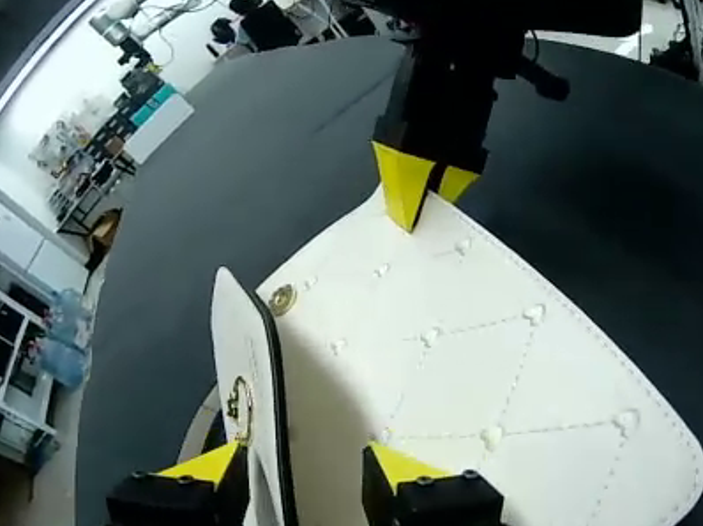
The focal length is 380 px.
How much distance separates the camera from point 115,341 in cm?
41.0

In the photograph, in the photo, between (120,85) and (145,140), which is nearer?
(145,140)

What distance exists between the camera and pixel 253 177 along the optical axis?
1.505 ft

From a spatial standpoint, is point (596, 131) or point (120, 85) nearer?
point (596, 131)

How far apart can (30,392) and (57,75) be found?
13.525 feet

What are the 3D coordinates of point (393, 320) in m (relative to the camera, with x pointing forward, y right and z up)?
(0.157, 0.018, -0.024)

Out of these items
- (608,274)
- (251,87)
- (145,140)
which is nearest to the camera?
(608,274)

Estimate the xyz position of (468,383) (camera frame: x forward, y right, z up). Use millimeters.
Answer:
(120, 42, -40)

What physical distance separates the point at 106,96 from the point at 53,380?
3.68 meters

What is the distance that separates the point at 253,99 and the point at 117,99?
4.56 m

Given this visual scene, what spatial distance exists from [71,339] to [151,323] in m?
3.13

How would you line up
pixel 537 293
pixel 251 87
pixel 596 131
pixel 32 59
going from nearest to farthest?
pixel 537 293
pixel 596 131
pixel 251 87
pixel 32 59

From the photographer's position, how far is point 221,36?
4022mm

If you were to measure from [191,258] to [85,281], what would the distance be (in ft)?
15.37

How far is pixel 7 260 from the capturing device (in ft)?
9.10

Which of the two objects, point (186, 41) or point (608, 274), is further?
point (186, 41)

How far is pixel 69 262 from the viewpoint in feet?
12.48

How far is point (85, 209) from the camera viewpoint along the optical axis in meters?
4.17

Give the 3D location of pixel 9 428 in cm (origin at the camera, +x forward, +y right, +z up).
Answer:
(183.6, -274.5, -124.1)

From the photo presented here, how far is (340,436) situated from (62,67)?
5.75 meters

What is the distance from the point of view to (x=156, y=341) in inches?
13.55

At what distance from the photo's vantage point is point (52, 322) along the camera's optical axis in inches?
99.64

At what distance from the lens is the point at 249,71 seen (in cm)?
114.4
